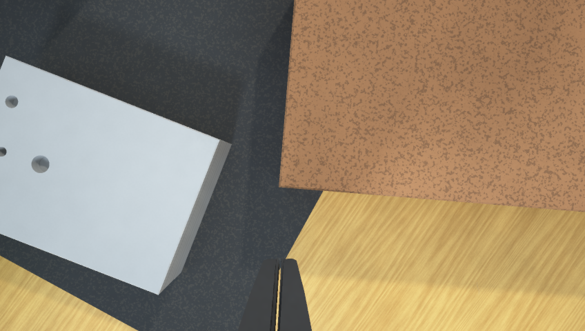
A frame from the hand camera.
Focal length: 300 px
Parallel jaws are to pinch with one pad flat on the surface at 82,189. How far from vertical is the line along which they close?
Roughly 0°
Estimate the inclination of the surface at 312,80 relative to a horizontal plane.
Roughly 0°
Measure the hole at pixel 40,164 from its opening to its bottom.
Roughly 0.5 centimeters
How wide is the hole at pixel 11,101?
Roughly 0.6 centimeters
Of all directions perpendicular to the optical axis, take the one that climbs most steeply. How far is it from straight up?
Roughly 89°
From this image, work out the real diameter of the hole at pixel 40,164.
Roughly 0.9 centimeters
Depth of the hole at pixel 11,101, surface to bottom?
Roughly 0.4 centimeters
